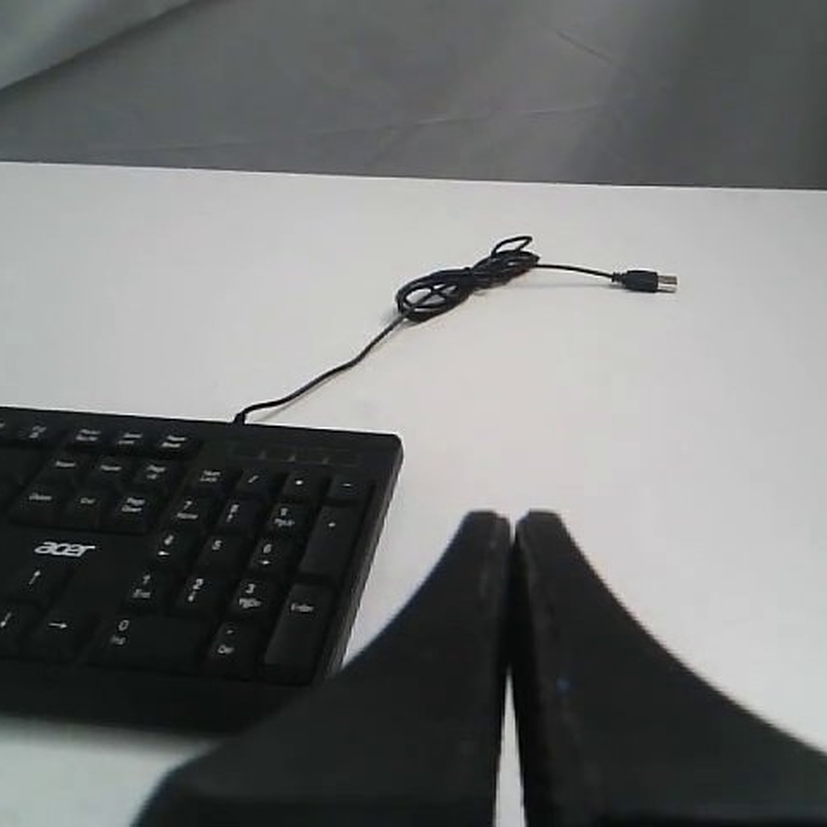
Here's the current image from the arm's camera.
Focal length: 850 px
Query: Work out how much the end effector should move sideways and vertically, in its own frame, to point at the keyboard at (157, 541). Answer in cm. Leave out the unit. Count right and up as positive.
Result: -12.6, -9.2
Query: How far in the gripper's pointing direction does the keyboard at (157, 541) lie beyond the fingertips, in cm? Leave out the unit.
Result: 17.5
